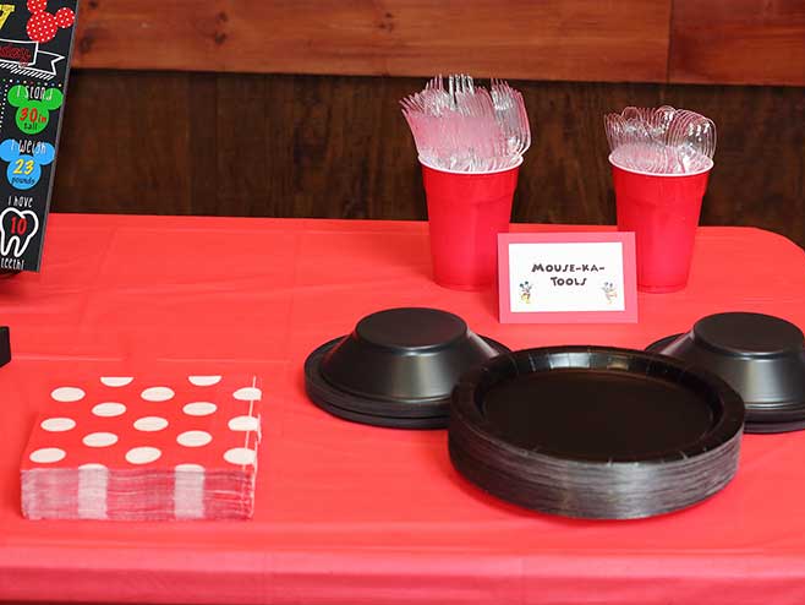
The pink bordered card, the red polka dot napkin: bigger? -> The red polka dot napkin
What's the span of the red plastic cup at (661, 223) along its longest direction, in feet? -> Around 0.4 ft
